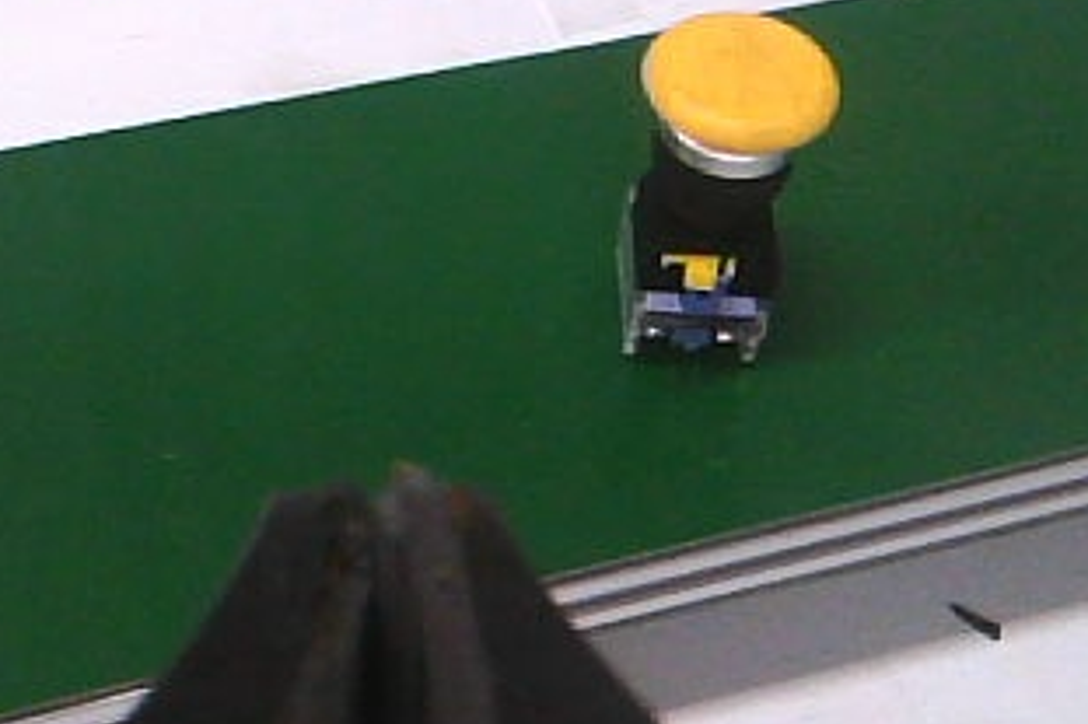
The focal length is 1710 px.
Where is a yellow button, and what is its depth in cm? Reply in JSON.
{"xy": [736, 78], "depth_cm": 33.4}
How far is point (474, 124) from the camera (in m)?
0.43
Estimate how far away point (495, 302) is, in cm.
39.1
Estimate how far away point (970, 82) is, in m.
0.44
